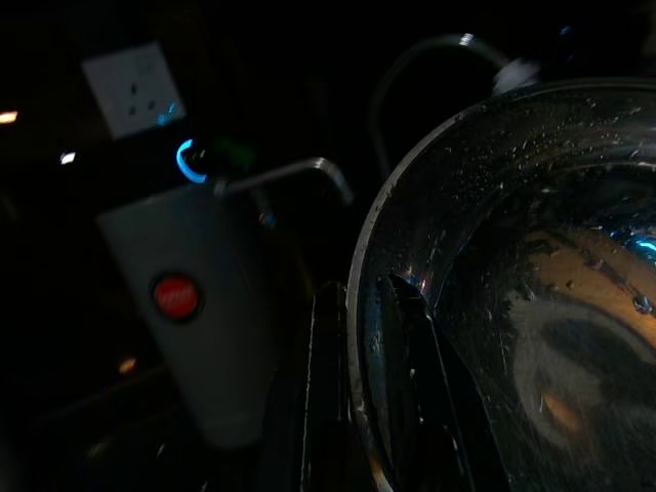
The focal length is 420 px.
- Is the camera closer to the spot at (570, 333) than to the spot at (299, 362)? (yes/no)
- no
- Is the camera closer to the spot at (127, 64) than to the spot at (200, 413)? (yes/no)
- no
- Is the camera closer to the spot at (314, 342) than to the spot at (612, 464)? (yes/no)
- yes
